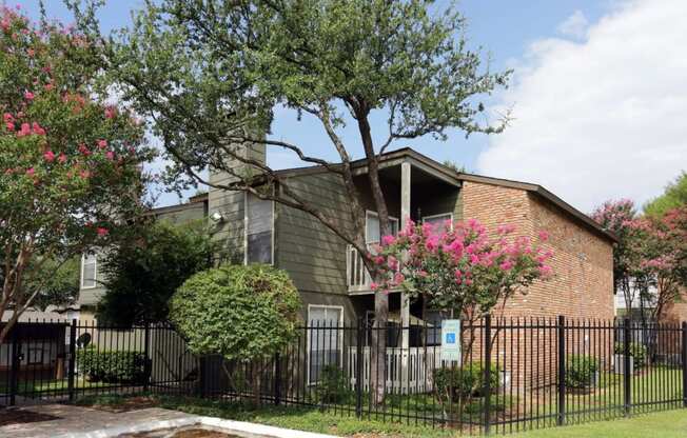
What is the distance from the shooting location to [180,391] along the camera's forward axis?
15.5 meters

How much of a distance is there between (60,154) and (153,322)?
688cm

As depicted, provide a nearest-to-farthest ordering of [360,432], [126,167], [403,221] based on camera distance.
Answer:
[360,432], [126,167], [403,221]

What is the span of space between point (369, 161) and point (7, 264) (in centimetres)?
747

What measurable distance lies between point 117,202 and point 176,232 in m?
3.47

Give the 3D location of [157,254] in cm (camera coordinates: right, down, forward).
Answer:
(-465, 88, 1600)

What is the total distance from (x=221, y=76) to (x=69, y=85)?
3059mm

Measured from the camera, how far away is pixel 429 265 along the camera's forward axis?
36.8 ft

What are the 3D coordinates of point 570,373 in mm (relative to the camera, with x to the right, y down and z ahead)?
(5716, 3886, 16094)

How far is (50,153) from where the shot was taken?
33.9 ft

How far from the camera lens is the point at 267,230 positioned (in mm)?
16094

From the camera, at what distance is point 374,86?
42.7 feet

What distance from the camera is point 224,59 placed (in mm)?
14039

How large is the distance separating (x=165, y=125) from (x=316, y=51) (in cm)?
359

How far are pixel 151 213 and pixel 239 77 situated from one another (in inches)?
181

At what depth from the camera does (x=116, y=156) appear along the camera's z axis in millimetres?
12414

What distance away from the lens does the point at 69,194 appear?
10.3 meters

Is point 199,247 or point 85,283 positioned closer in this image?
point 199,247

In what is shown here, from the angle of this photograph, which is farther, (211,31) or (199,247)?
(199,247)

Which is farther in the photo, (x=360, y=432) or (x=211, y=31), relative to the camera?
(x=211, y=31)

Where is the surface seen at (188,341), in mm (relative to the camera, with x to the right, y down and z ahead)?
(-3081, 2433, 12672)

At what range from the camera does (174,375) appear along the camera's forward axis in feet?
56.1

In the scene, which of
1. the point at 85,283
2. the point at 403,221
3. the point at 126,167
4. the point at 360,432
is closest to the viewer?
the point at 360,432
